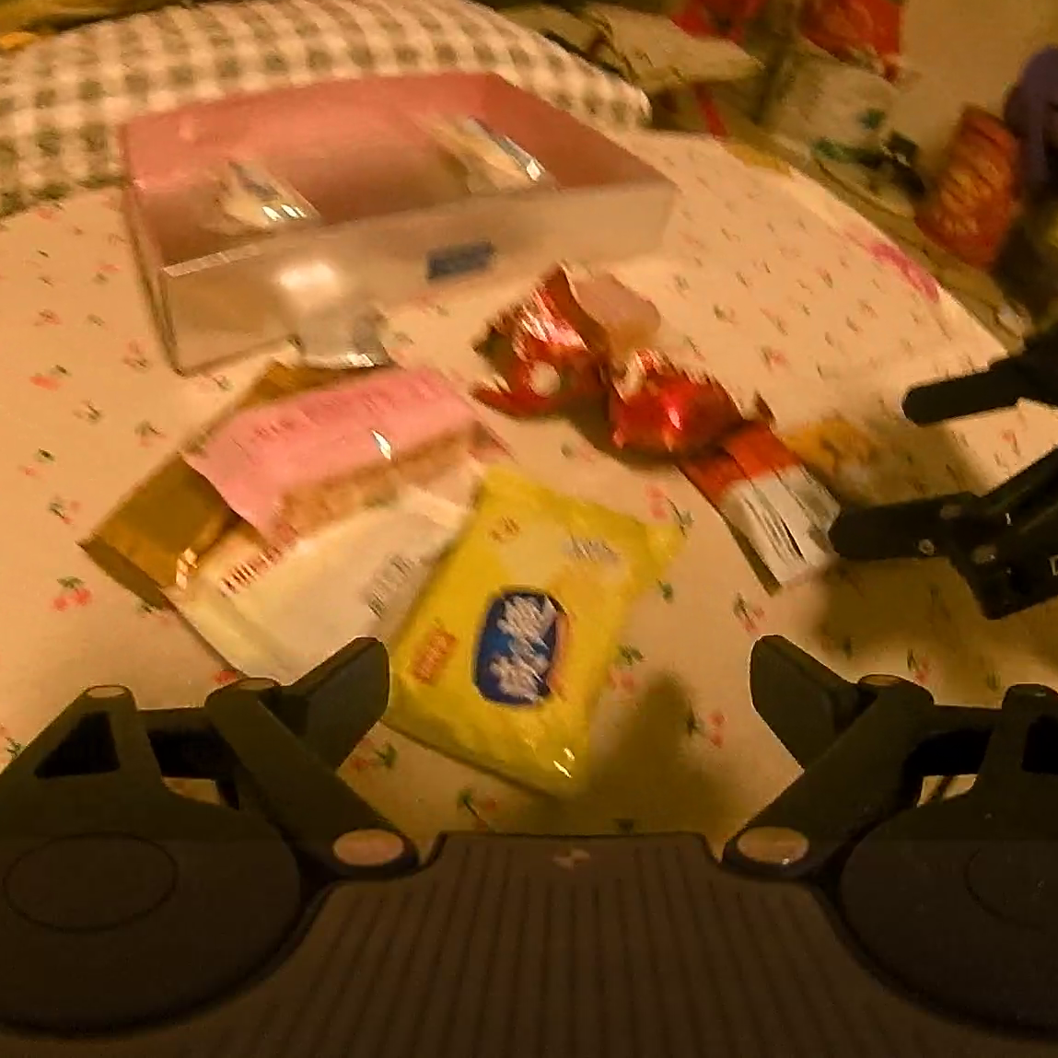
If this photo were rotated 180 degrees, which would then sit nearer the top edge, the pink packet at [335, 442] or the yellow packet at [530, 625]?
the yellow packet

Counting pixel rows from the top of the image, which of the yellow packet at [530, 625] or the pink packet at [335, 442] has the lower row index?
the pink packet

Which direction, left or right in the image, do you nudge the pink packet at [335, 442] to move it farther from the yellow packet at [530, 625]?
left

Which way should the pink packet at [335, 442] slide to reach the nearer side edge of the photo, right or left?
left

Suppose the grey checked cushion at [251, 53] gets nudged to the left in the picture; would it end up more centred?
no

